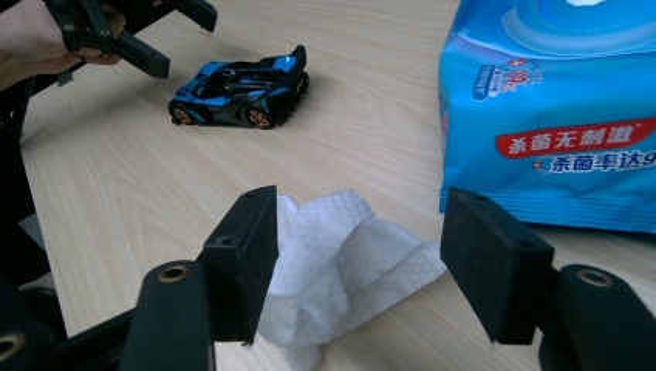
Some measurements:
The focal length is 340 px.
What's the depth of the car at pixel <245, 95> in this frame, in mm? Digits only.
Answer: 266
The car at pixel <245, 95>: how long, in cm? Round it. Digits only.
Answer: 13
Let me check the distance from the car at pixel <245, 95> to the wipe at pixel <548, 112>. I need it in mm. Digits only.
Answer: 209
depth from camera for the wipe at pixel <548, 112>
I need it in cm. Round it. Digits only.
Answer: 12
